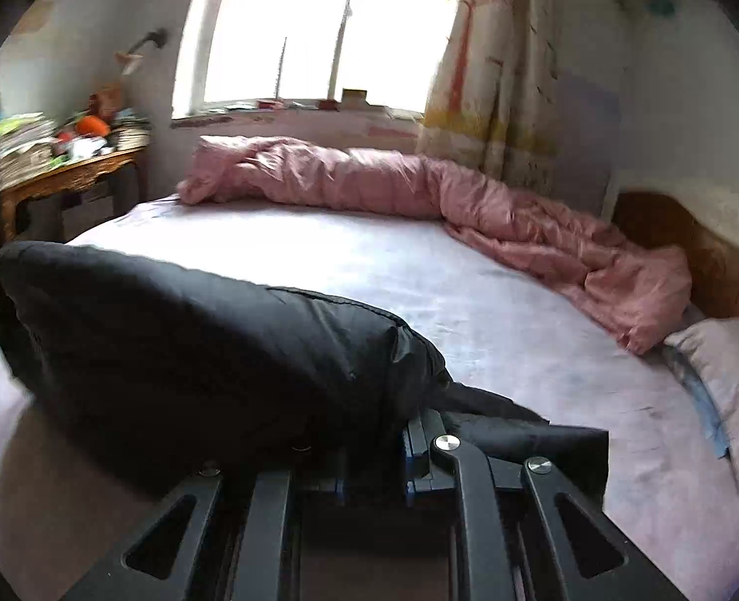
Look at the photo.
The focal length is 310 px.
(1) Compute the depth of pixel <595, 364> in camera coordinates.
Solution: About 0.428 m.
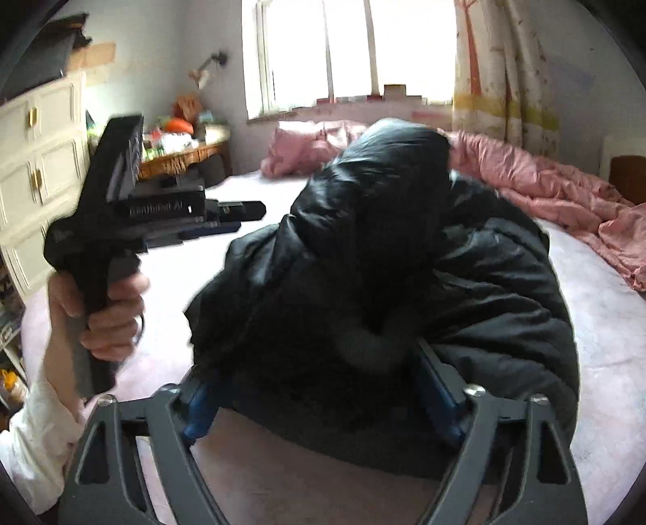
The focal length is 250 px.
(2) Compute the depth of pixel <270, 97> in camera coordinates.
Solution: About 1.361 m.
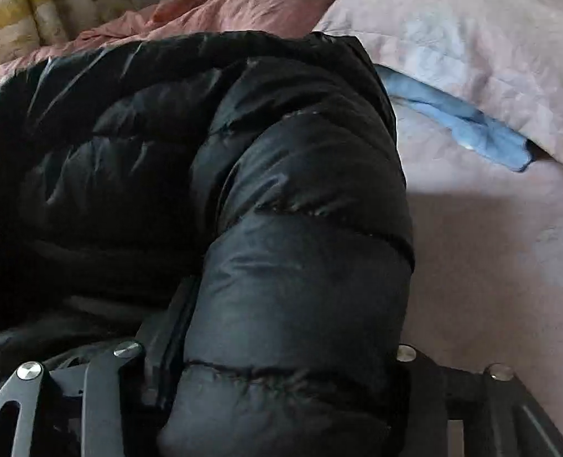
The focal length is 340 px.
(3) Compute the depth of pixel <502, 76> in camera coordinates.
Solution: About 0.235 m.
